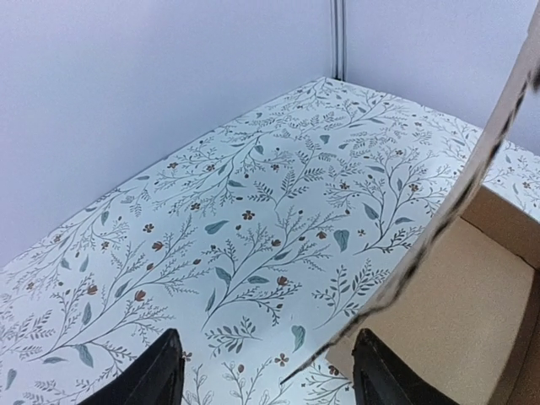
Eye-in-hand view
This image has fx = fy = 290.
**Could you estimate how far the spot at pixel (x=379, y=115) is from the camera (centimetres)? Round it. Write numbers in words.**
Fifty-five centimetres.

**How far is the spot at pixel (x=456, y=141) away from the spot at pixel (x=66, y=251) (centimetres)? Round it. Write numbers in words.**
Seventy centimetres.

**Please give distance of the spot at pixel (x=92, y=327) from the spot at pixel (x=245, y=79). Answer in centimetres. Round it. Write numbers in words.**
Fifty-two centimetres.

